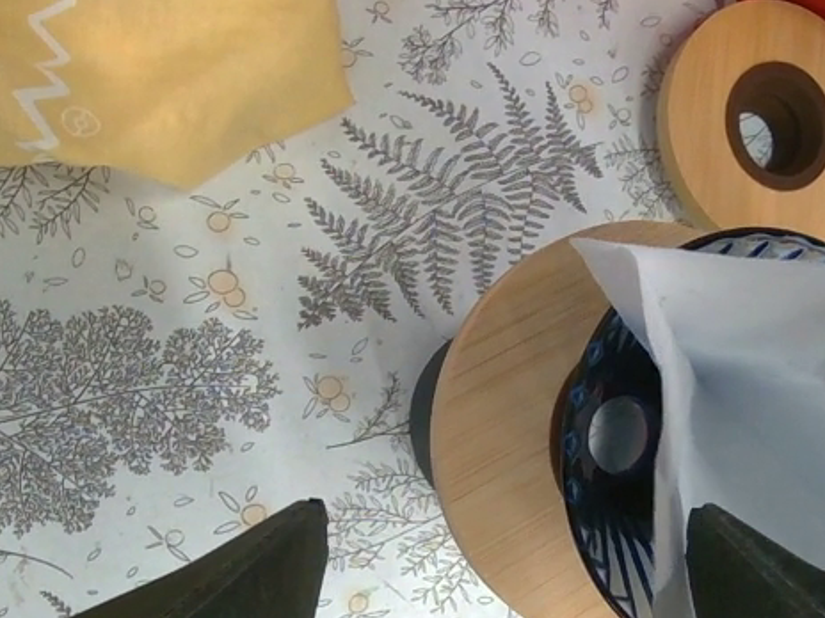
1. Could you estimate how far the round wooden collar at x=528, y=327 is from the fingertips of the gripper? Use millimetres. A rough figure will do.
66
